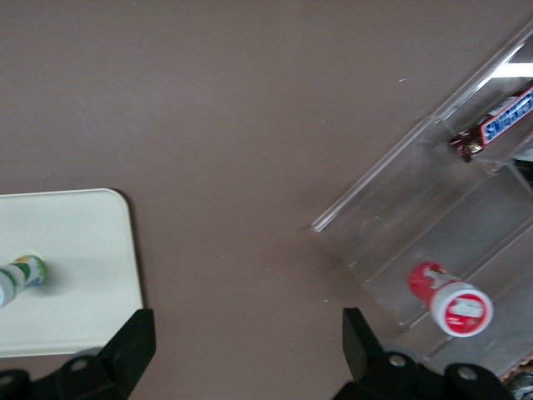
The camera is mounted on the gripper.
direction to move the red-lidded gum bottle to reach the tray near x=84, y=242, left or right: left
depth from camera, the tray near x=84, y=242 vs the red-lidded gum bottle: farther
